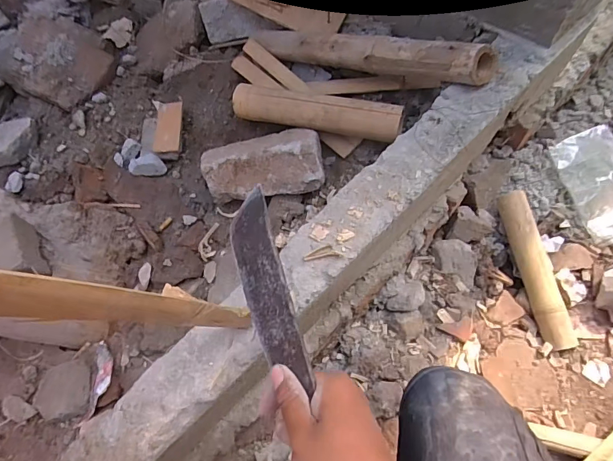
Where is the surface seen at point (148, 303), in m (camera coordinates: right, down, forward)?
(-0.095, 0.044, 0.250)

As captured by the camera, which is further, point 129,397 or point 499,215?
point 499,215

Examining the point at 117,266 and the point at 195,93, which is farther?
the point at 195,93

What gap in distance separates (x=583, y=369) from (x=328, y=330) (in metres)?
0.451

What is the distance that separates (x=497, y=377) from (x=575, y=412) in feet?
0.425

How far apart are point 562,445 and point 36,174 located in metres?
0.977

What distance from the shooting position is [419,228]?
682 millimetres

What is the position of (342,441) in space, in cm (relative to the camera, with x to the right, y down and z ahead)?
(2.5, 14.8, 29.4)

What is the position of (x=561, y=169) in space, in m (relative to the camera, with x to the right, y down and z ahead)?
(0.491, -0.117, 0.804)

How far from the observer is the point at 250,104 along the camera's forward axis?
684 millimetres

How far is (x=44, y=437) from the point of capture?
59.2 cm

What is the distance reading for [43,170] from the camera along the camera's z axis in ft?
2.436

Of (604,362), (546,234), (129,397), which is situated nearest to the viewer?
(129,397)

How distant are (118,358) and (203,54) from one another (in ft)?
1.909

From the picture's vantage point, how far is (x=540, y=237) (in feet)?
2.505

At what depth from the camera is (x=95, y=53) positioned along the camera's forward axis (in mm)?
821

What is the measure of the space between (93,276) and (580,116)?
0.999m

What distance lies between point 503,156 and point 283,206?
45.4 centimetres

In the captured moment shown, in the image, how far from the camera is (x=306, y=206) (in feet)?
2.154

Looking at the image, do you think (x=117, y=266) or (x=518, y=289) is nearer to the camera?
(x=117, y=266)

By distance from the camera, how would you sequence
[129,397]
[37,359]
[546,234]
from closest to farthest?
[129,397] < [37,359] < [546,234]

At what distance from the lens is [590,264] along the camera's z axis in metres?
0.772

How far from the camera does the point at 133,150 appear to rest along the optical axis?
2.346 ft
